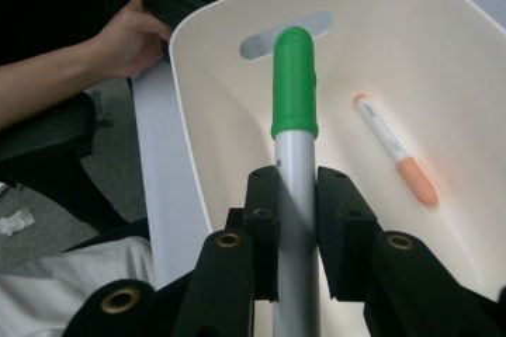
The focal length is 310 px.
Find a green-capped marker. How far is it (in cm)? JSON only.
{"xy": [294, 106], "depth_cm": 11.7}
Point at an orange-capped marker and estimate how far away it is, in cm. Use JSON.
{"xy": [394, 148], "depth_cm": 28.4}
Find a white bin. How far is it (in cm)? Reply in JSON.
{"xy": [502, 106], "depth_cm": 19.0}
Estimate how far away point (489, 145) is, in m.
0.210
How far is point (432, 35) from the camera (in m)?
0.225
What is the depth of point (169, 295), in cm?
6.3
